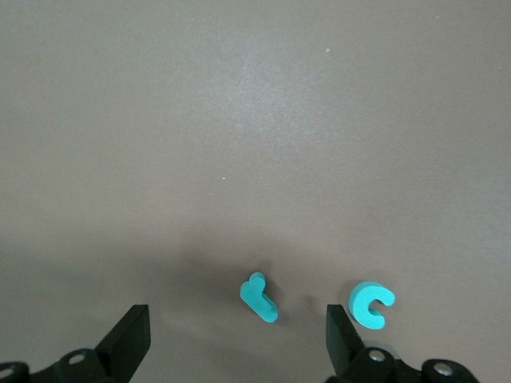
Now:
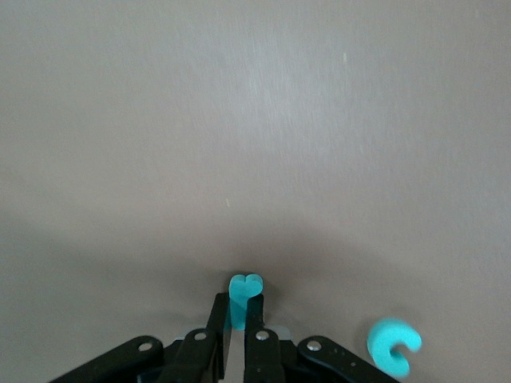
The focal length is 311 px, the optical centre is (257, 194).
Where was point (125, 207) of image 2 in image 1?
[128, 182]
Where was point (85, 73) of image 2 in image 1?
[91, 57]
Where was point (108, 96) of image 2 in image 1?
[112, 79]
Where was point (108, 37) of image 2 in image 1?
[113, 25]
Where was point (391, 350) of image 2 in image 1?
[369, 307]
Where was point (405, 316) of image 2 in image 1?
[380, 278]
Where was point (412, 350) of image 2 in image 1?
[387, 306]
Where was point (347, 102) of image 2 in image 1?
[329, 89]
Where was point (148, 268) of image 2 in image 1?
[148, 239]
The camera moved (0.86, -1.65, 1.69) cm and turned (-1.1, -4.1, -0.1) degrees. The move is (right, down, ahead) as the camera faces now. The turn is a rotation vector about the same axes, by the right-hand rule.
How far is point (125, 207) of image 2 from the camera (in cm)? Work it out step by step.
Match in image 1: (128, 182)
Lens distortion: small
Corrected for the turn = (128, 182) rotated by (1.1, 4.1, 0.1) degrees = (153, 176)
Disparity in y = 176 − 207 = -31 px
Pixels from centre = 176 − 194 = -18 px
Depth = (focal length × move down − pixels from centre × move ahead) / disparity = (311 × (-1.65) − (-18) × 1.69) / (-31) = (-513.15 − (-30.42)) / (-31) = -482.73 / (-31) = 15.6 cm
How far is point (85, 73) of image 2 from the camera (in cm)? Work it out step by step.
Match in image 1: (91, 57)
Lens distortion: small
Corrected for the turn = (91, 57) rotated by (1.1, 4.1, 0.1) degrees = (118, 54)
Disparity in x = 118 − 85 = 33 px
Pixels from centre = 118 − 257 = -139 px
Depth = (focal length × move right − pixels from centre × move ahead) / disparity = (311 × 0.86 − (-139) × 1.69) / 33 = (267.46 − (-234.91)) / 33 = 502.37 / 33 = 15.2 cm
